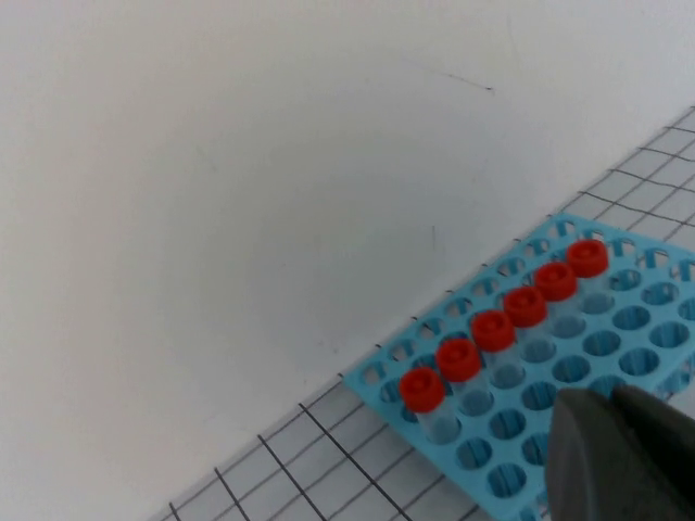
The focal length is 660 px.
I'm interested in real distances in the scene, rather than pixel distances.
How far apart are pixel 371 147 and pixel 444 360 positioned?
0.214m

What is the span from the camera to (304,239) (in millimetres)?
588

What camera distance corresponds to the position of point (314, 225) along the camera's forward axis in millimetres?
588

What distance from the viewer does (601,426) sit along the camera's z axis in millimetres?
95

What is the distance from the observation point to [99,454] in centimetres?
56.1

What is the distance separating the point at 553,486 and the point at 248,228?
466 mm

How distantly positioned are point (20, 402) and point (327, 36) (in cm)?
37.3

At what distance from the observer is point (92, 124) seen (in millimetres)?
466

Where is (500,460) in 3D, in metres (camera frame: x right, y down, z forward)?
(0.103, 0.133, 0.456)

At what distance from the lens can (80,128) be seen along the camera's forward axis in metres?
0.463

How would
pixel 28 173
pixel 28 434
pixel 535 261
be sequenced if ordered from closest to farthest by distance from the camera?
pixel 28 173
pixel 28 434
pixel 535 261

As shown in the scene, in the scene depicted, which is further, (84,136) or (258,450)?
(258,450)

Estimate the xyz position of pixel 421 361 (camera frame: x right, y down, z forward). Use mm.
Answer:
(61, 81, 565)

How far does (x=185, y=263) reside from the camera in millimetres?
539

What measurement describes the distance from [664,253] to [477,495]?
0.843 ft

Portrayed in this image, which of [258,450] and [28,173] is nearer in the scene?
[28,173]

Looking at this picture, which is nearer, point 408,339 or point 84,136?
point 84,136

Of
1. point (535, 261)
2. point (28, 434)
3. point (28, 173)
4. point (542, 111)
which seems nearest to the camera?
point (28, 173)

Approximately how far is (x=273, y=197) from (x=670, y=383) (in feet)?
1.115

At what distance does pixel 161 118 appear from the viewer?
1.602ft

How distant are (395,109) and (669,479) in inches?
20.86

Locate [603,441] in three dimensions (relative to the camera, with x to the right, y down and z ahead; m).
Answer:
(0.034, 0.024, 0.091)

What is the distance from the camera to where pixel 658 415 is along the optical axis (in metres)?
0.100
